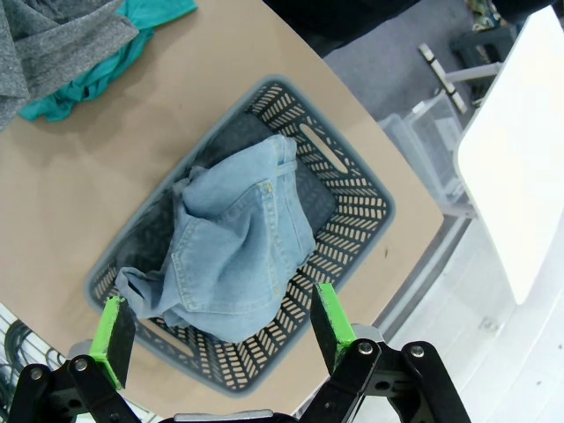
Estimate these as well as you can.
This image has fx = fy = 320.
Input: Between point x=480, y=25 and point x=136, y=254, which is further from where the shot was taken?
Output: point x=480, y=25
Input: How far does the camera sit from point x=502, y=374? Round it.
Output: roughly 0.98 metres
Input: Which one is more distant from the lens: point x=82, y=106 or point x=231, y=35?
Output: point x=231, y=35
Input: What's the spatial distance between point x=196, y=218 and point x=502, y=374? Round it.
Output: roughly 1.36 metres
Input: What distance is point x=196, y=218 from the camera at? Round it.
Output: roughly 0.32 metres
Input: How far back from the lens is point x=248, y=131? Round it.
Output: roughly 0.42 metres
